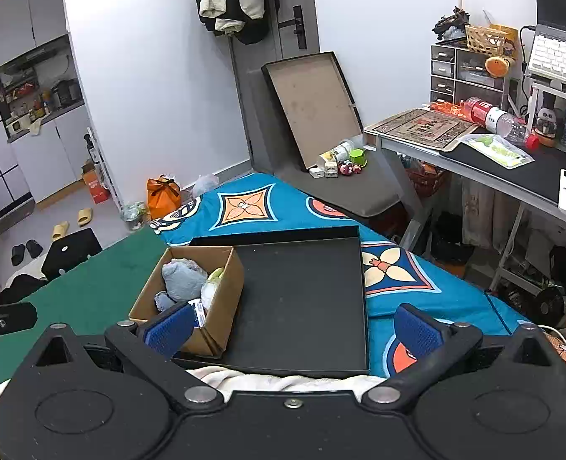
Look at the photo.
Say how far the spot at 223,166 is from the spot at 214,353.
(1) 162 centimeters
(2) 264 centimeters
1
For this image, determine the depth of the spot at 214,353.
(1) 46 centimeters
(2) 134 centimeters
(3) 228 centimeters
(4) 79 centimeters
1
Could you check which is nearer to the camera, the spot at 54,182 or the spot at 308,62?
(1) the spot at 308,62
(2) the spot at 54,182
1
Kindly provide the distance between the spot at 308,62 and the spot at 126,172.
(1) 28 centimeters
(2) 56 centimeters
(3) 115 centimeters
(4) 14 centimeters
3
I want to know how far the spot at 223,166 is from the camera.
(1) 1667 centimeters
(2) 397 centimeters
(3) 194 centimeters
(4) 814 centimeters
3
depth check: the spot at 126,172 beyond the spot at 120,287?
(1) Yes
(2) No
1
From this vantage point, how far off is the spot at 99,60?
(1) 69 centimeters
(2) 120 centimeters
2
